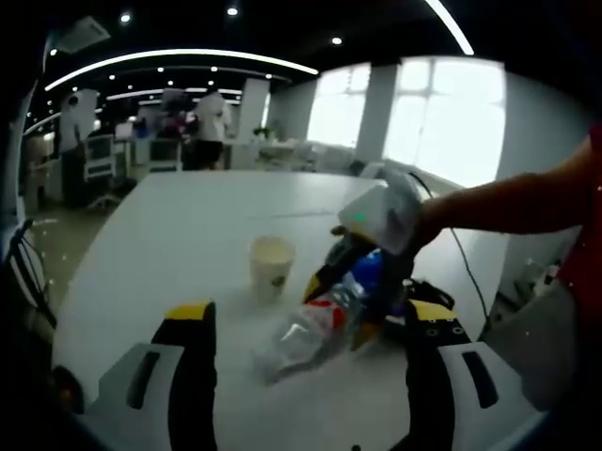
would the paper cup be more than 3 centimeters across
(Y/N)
Y

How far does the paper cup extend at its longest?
9.8 centimeters

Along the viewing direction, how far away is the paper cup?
29.0 centimeters

